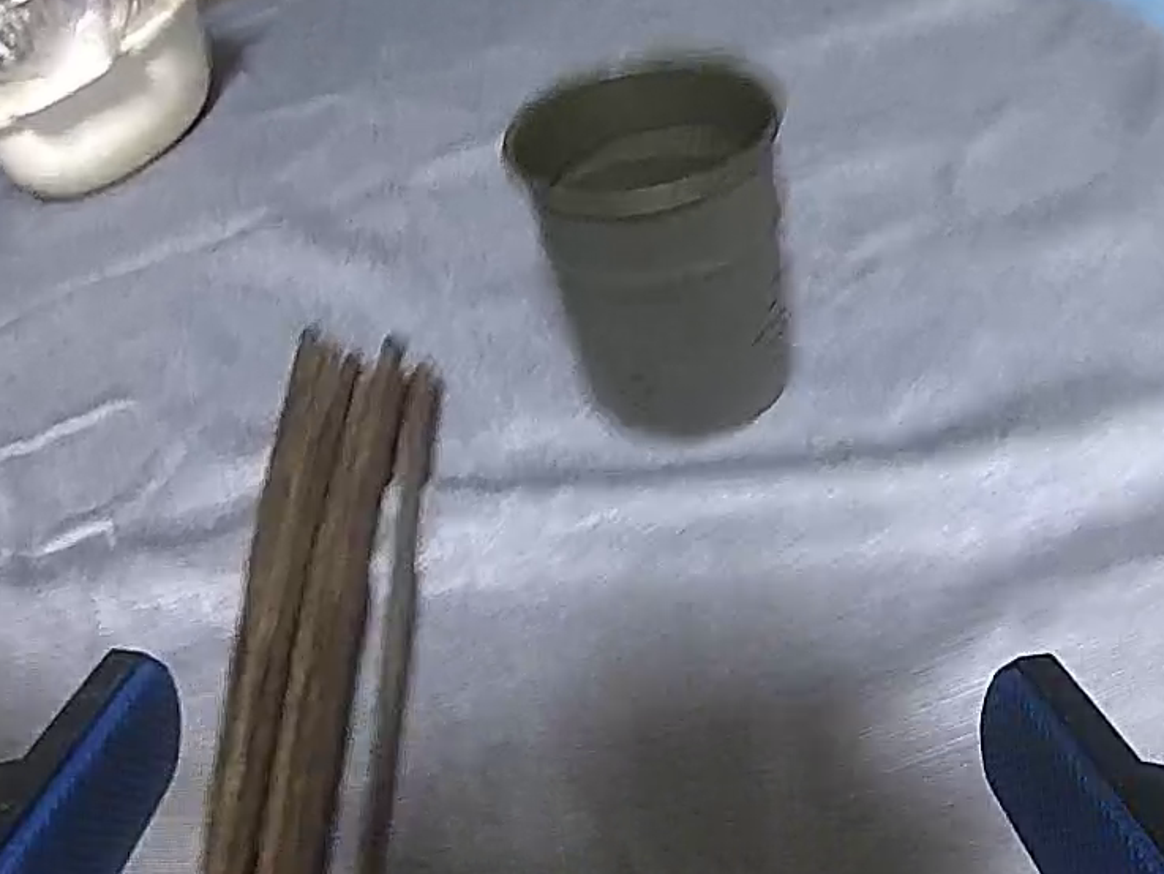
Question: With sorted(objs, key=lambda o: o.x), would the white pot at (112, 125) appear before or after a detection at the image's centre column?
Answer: Before

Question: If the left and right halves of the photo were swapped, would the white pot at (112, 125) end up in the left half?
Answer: No

